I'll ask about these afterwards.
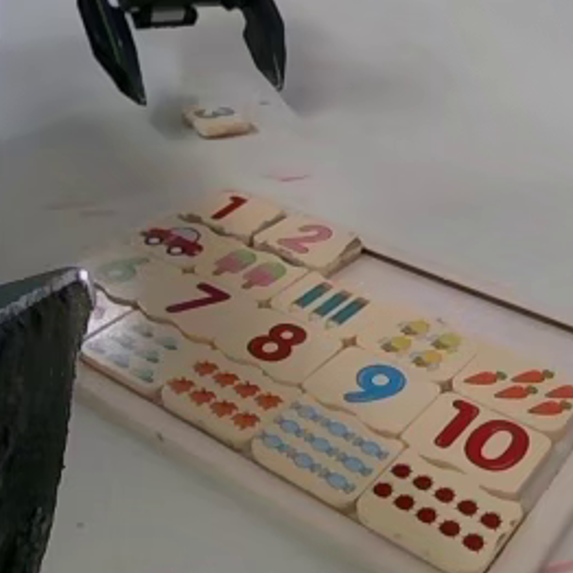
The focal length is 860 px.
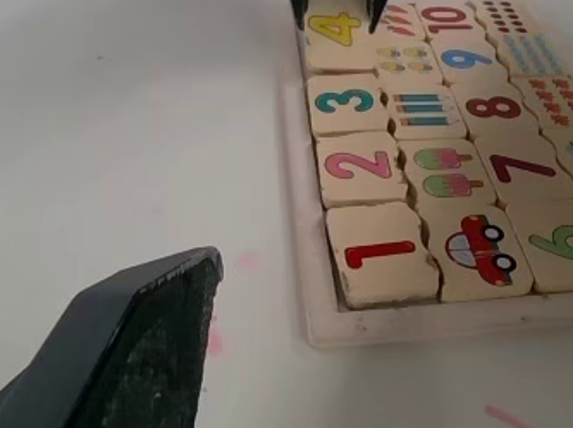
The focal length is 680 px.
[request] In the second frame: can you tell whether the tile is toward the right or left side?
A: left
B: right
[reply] B
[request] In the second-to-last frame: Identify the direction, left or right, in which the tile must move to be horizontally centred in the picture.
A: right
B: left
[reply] B
